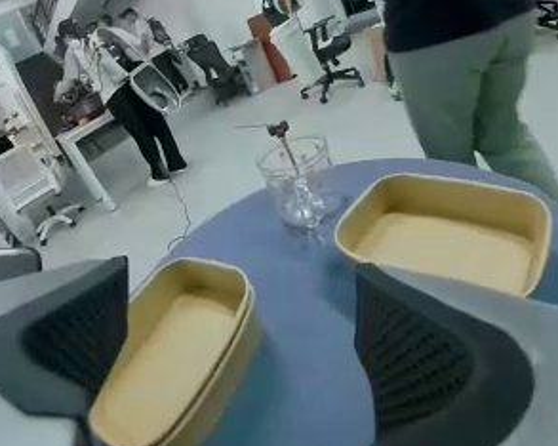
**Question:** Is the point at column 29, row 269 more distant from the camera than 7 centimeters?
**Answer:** yes

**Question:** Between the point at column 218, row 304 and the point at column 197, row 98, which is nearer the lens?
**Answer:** point at column 218, row 304

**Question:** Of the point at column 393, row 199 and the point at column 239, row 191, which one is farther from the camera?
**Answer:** point at column 239, row 191

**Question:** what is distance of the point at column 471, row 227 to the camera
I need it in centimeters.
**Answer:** 26.1

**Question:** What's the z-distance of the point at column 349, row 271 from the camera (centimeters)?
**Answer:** 29.3

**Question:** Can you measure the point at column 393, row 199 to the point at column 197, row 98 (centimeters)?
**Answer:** 408.8

